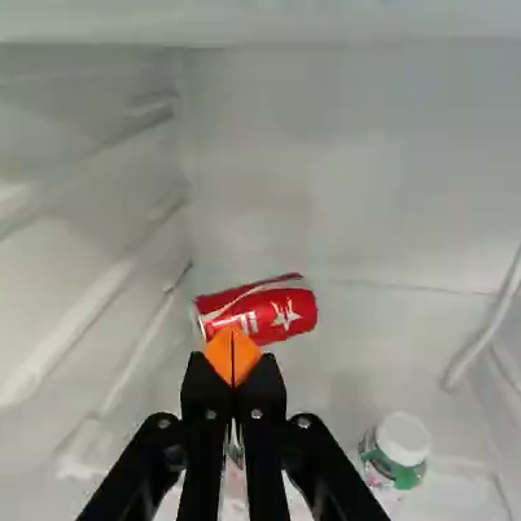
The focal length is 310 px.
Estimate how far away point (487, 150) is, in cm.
28.0
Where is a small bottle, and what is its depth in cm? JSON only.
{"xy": [403, 447], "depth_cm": 24.7}
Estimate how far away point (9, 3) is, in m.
0.075
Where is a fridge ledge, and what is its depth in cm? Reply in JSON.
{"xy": [328, 7], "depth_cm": 7.1}
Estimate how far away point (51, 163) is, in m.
0.170
